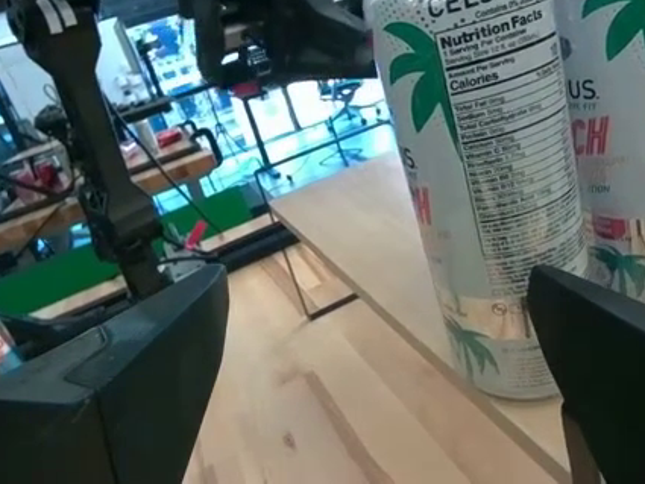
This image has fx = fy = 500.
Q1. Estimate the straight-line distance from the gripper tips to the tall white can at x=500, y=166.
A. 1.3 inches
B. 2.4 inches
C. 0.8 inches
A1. B.

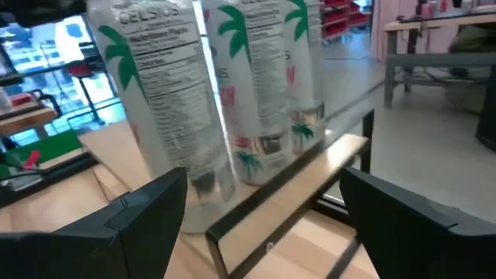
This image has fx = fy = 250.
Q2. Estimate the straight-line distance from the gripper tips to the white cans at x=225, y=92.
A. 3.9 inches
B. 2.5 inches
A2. A.

